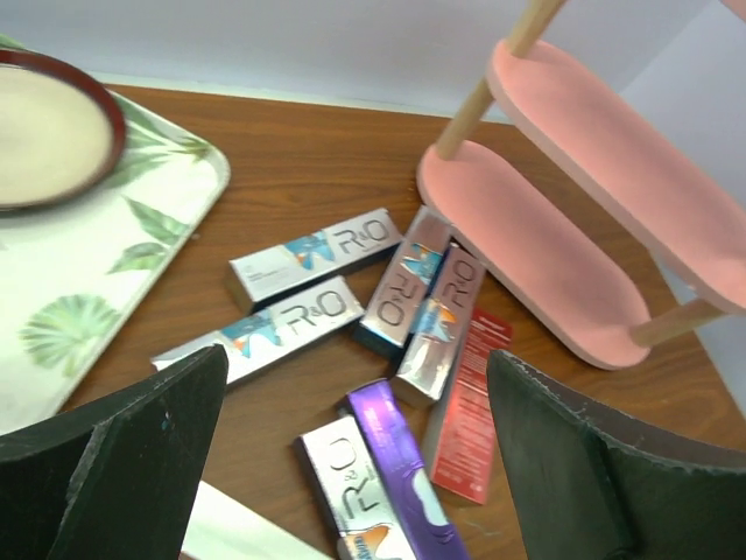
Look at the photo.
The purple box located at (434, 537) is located 28.7 cm from the end effector's fingertips.
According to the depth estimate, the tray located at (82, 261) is 40.0 cm from the camera.
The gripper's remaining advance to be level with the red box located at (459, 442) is 8.9 cm.
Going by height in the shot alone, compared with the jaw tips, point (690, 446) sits lower.
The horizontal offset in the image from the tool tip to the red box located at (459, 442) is 8.2 cm to the right.
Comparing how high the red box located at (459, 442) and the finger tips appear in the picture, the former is lower.
